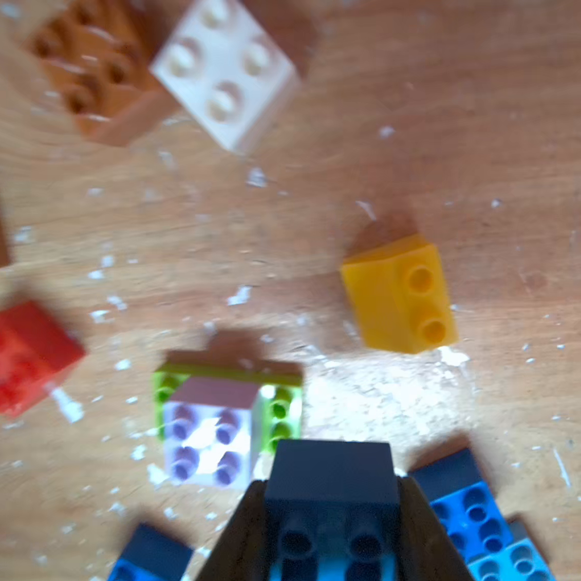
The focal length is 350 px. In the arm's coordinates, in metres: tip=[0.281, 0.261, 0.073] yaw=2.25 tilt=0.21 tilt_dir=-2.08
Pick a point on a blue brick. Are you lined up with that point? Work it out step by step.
Blue brick: at (330, 474)
Going straight down, the gripper lands at: (334, 497)
Error right in the picture ≈ 0.000 m
Error up in the picture ≈ 0.016 m
Picture right, in the arm's axes = (cos(yaw), sin(yaw)) = (cos(2.25), sin(2.25)) = (-0.628, 0.778)
Picture up, in the arm's axes = (-sin(yaw), cos(yaw)) = (-0.778, -0.628)
Move = error right × picture right + error up × picture up = 0.000 × (-0.628, 0.778) + 0.016 × (-0.778, -0.628) = (-0.012, -0.010) m
New position = tip + move = (0.281, 0.261) + (-0.012, -0.010) = (0.269, 0.251) m
Length of the move = √((-0.012)² + (-0.010)²) = 0.016 m
Lined up (within 0.02 m)? 0.016 < 0.02, so yes
